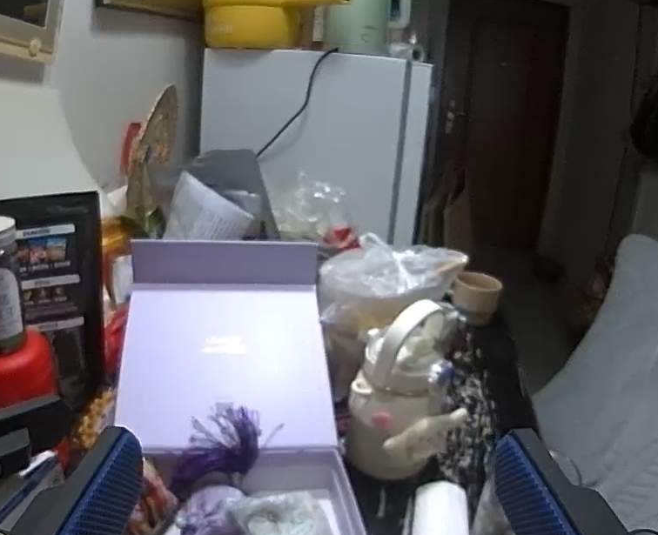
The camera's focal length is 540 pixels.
[request] Is the spot at (x=551, y=100) farther from the camera than the spot at (x=119, y=447)?
a. No
b. Yes
[reply] b. Yes
[request] Is the spot at (x=364, y=187) farther from the camera than the spot at (x=110, y=165)?
a. Yes
b. No
[reply] a. Yes
[request] Is the spot at (x=519, y=75) farther from the camera than the spot at (x=410, y=43)?
a. Yes
b. No
[reply] a. Yes
[request] Can you tell how far the spot at (x=529, y=48) is from the camera?
a. 518 cm
b. 346 cm
[reply] b. 346 cm
[request] How far off is the spot at (x=110, y=165) from the spot at (x=364, y=187)?
a. 26 cm
b. 54 cm
c. 112 cm
[reply] b. 54 cm
